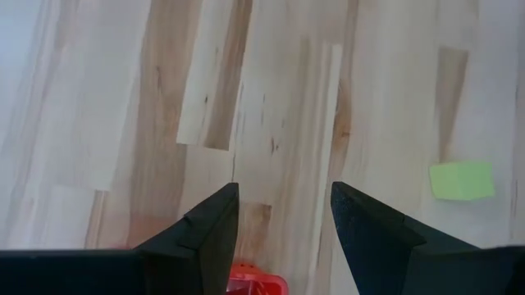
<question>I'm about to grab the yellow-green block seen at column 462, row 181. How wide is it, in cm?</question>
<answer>3.0</answer>
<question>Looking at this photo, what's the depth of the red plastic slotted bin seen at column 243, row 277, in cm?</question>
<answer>16.8</answer>
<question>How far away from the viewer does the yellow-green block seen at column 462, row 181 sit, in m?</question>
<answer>0.209</answer>
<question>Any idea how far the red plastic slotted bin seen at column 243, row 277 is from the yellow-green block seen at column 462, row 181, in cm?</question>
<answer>18.4</answer>
